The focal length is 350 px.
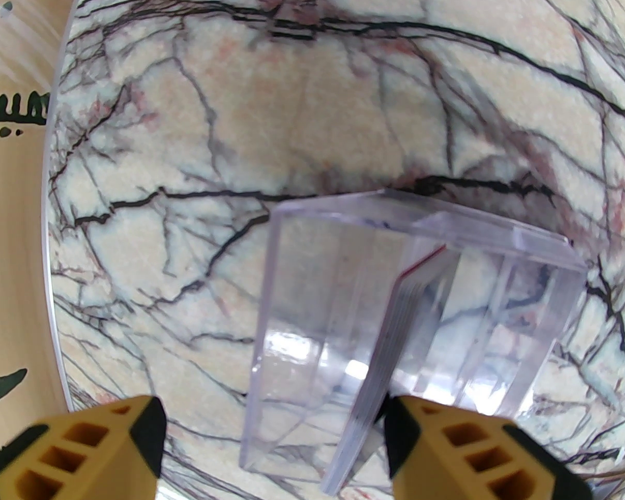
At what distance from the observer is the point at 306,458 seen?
0.599ft

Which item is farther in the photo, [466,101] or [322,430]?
[322,430]

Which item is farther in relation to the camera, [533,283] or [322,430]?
[322,430]

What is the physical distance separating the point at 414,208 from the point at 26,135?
1.000 ft

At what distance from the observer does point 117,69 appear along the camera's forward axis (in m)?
0.147

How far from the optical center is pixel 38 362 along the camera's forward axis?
10.63 inches

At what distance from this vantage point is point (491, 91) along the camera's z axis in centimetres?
11.5

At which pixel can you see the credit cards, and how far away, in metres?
[394, 326], 0.078 metres

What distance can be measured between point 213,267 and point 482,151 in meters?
0.133

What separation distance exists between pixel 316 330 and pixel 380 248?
4.9 centimetres

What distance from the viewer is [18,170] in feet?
0.679

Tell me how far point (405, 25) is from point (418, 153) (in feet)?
0.181

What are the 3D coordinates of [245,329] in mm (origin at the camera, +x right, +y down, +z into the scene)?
(-33, 40, 167)

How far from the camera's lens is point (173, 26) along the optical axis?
13.5 cm

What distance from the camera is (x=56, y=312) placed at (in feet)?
0.683

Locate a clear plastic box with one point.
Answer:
[326, 280]

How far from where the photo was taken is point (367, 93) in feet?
0.417

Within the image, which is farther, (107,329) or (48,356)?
(48,356)

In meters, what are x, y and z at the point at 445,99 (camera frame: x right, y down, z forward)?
(0.055, -0.059, 0.120)
